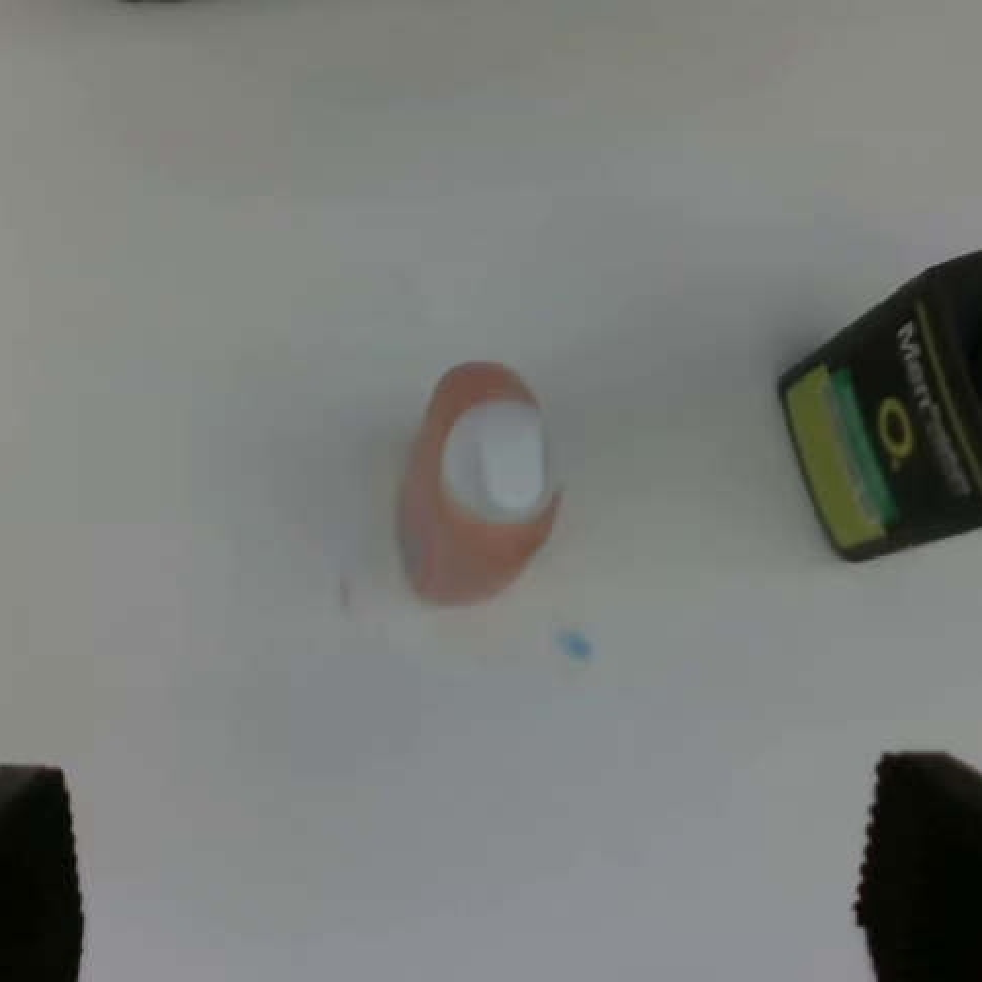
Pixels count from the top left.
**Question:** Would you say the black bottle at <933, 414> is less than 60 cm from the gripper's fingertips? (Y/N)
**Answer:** Y

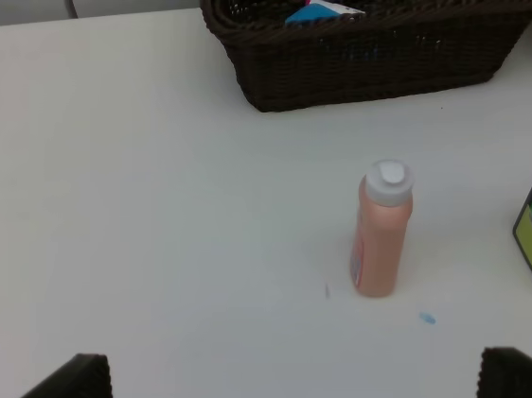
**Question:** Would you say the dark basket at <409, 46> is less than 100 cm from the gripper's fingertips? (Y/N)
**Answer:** Y

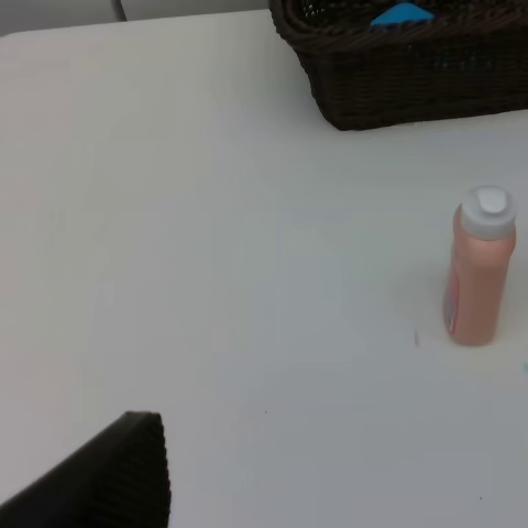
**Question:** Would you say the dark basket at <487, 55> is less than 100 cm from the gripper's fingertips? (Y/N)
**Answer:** Y

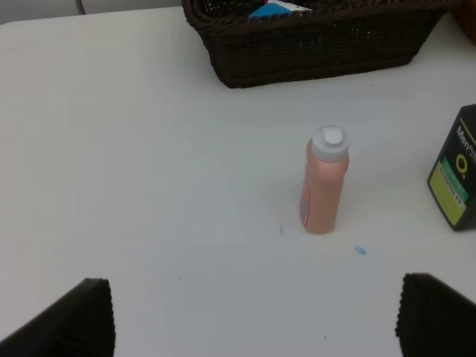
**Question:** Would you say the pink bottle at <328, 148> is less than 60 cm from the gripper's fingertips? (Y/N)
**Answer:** Y

